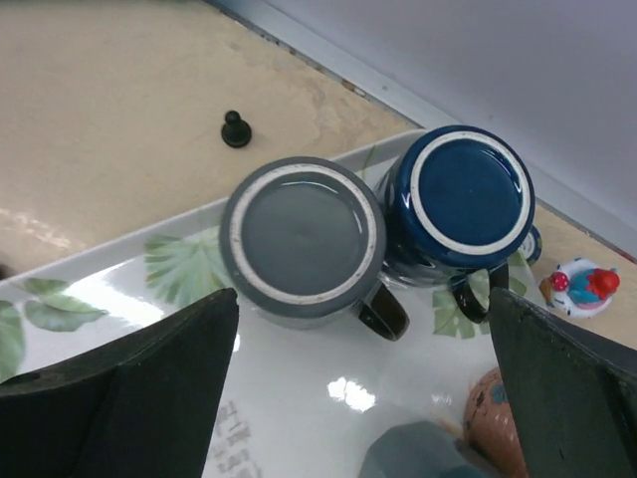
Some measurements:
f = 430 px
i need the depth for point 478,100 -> Around 31.5 cm.
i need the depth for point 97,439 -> Around 7.6 cm.
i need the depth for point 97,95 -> Around 31.6 cm.
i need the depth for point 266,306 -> Around 21.1 cm.
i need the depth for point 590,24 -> Around 21.1 cm.
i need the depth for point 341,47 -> Around 33.7 cm.
